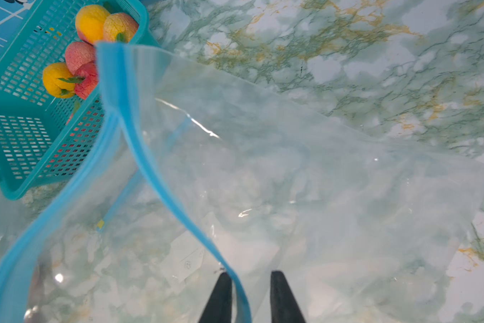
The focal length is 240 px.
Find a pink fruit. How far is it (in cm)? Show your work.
Location: (78, 55)
Endpoints: (66, 63), (91, 45)
Size in pixels = sqrt((91 - 66)^2 + (63 - 45)^2) = 31 px
Actual size: about 5.6 cm
Depth = focal length * actual size / size in pixels = 240 * 5.6 / 31 = 43.4 cm
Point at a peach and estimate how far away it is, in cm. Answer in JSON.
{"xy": [91, 16], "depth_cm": 44.0}
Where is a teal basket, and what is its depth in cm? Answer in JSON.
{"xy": [38, 148], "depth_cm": 46.6}
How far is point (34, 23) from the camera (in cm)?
45.0
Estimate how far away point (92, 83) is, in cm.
42.6
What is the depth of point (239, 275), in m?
0.332
